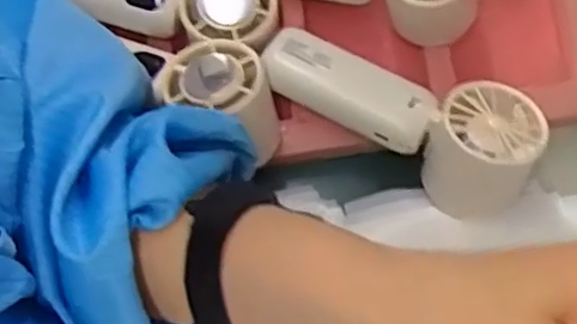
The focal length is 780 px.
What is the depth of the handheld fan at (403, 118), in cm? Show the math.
Endpoints: (264, 67), (547, 145)
Physical span ~ 15.8 cm
Span in the image = sqrt((547 - 264)**2 + (145 - 67)**2) = 294 px
Distance = focal length * physical span / span in the image = 780 * 15.8 / 294 = 41.9 cm
